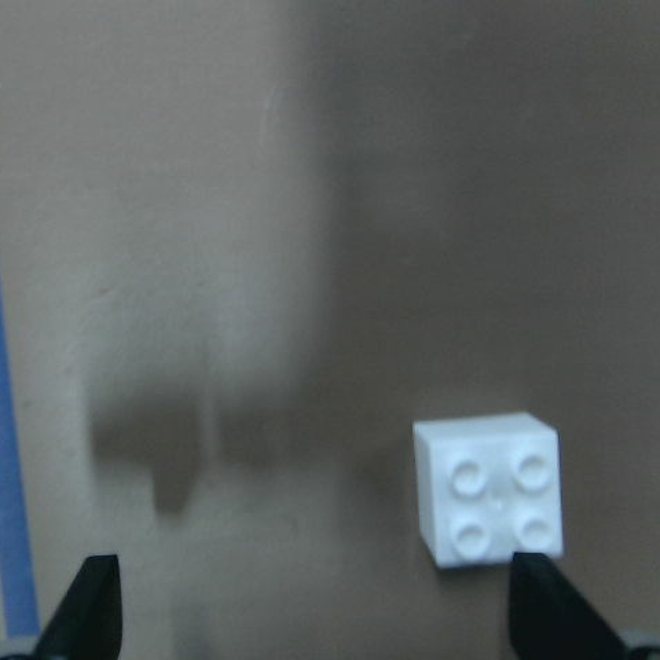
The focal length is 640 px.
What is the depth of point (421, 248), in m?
0.177
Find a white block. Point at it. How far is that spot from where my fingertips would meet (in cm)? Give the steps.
Where the fingertips would meet: pixel (318, 560), depth ≈ 16.0 cm
White block: pixel (490, 488), depth ≈ 16.4 cm
Forward = object depth − fingertip depth = 16.4 − 16.0 = 0.4 cm
Right of the fingertips ≈ 4.5 cm
Down from the fingertips ≈ -1.7 cm
Distance = √(forward² + right² + down²) = √(0.4² + 4.5² + (-1.7)²) = 4.8 cm
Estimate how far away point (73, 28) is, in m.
0.171
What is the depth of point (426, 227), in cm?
17.6
